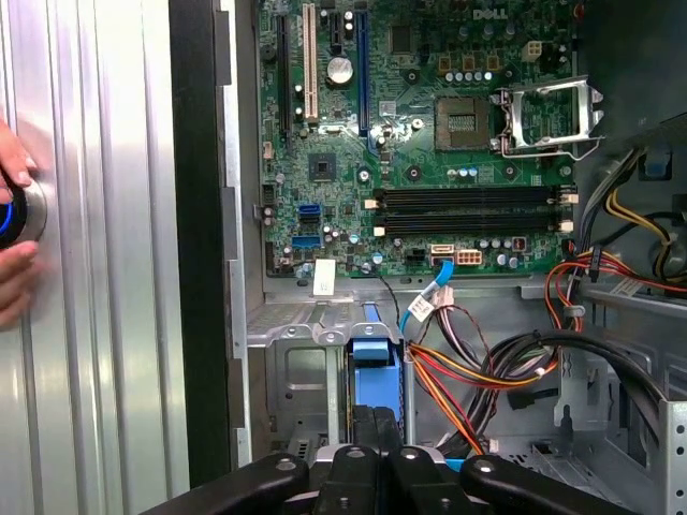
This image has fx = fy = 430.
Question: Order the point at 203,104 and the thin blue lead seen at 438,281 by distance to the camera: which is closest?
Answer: The nearer one is the point at 203,104.

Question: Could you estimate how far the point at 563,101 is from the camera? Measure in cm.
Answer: The depth is 32.5 centimeters.

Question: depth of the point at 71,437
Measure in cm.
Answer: Approximately 36.5 centimeters.

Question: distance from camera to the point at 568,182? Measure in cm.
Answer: Around 32.8 centimeters.

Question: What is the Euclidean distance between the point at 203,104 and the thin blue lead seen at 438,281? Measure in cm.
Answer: My estimate is 18.1 centimeters.

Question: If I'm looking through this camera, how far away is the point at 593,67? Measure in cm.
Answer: It's about 31.0 centimeters away.

